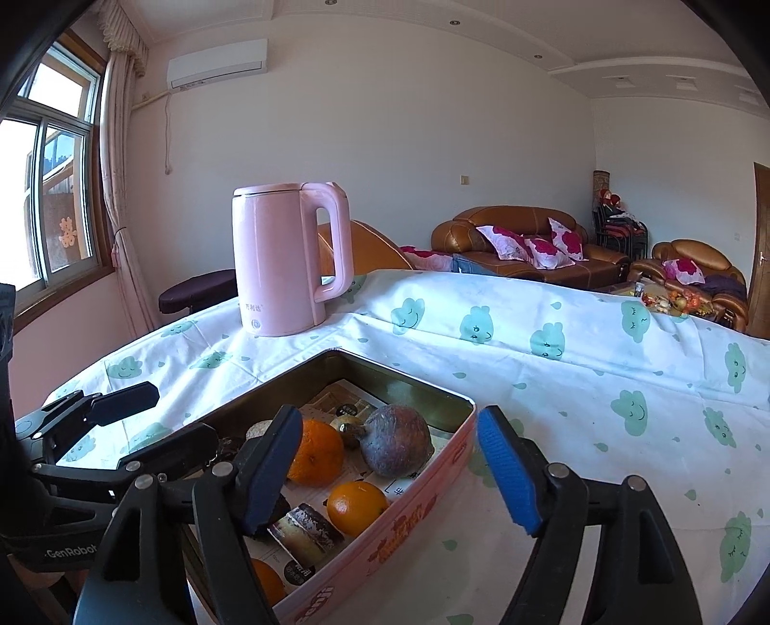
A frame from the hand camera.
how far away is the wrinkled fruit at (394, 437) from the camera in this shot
0.169 m.
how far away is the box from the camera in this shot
0.210 m.
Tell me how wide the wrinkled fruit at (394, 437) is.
0.045 m.
